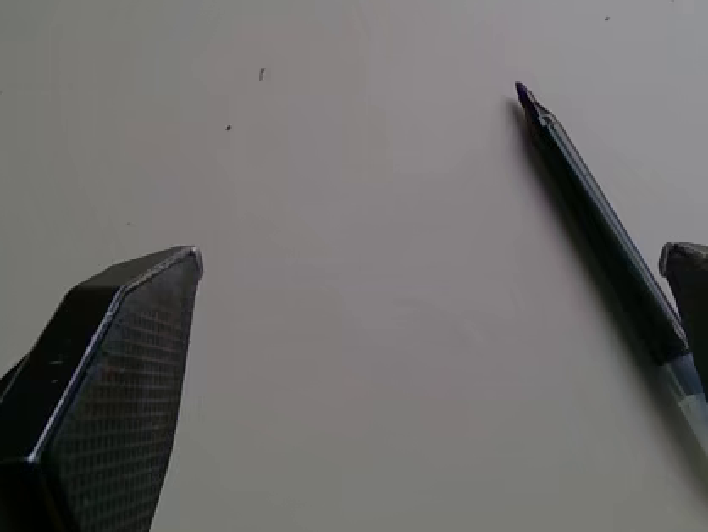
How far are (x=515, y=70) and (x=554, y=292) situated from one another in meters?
0.092

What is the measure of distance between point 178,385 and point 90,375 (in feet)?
0.093

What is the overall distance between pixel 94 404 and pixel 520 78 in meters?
0.218

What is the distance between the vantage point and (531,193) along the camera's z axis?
8.77 inches

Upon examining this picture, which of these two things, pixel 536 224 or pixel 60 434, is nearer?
pixel 60 434

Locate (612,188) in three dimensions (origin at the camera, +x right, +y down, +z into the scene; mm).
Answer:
(85, -25, 220)

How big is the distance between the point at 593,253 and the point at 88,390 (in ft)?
0.583

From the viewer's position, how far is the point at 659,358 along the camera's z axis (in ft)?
0.623

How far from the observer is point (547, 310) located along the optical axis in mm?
202

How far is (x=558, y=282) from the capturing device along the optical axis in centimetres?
20.6

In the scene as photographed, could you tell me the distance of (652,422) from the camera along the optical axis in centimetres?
18.1

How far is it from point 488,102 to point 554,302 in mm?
82

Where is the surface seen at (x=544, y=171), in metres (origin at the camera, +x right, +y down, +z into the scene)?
(0.064, -0.032, 0.226)

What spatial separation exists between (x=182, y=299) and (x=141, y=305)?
0.017 metres

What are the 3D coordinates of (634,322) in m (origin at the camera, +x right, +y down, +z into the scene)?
(0.081, 0.016, 0.197)

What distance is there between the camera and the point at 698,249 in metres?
0.095

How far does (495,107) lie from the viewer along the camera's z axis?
241mm

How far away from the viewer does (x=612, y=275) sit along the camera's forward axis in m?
0.204

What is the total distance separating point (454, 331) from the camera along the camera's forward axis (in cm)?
20.1

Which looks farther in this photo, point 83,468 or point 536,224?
point 536,224
